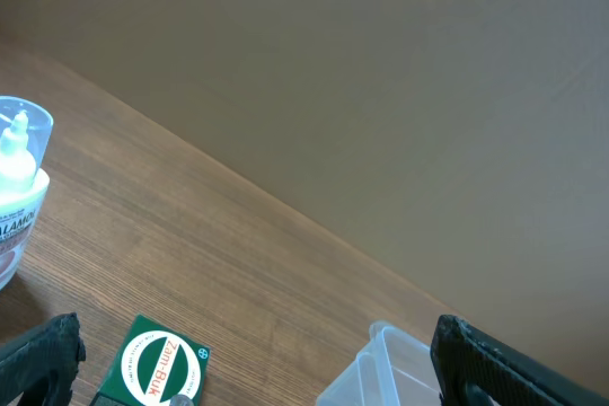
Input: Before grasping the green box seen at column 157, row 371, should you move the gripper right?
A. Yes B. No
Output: B
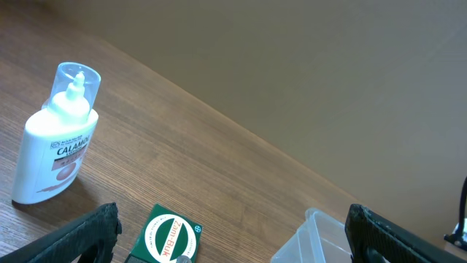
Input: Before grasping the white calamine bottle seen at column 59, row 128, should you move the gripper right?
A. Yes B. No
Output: B
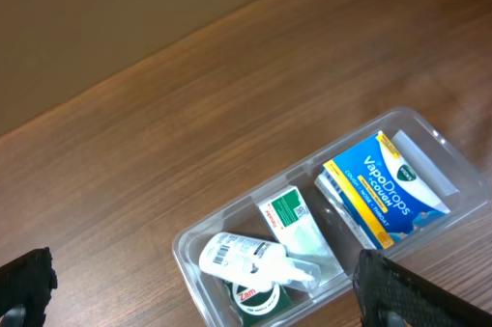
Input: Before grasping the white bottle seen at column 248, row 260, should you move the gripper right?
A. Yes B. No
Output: A
